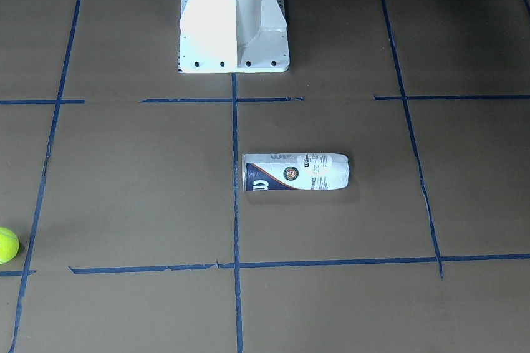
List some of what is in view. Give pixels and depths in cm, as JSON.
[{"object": "clear tennis ball can", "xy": [260, 172], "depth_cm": 84.2}]
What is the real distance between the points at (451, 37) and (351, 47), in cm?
27.4
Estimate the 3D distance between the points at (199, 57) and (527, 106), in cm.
78.8
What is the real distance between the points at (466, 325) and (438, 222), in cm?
21.0
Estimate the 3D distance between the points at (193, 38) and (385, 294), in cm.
73.9
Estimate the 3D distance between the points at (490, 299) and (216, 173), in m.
0.599
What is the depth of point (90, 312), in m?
0.784
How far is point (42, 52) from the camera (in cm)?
102.1
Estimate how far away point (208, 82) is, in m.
1.013
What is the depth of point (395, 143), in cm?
96.6
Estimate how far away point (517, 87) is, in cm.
105.7
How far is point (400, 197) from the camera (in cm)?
91.1
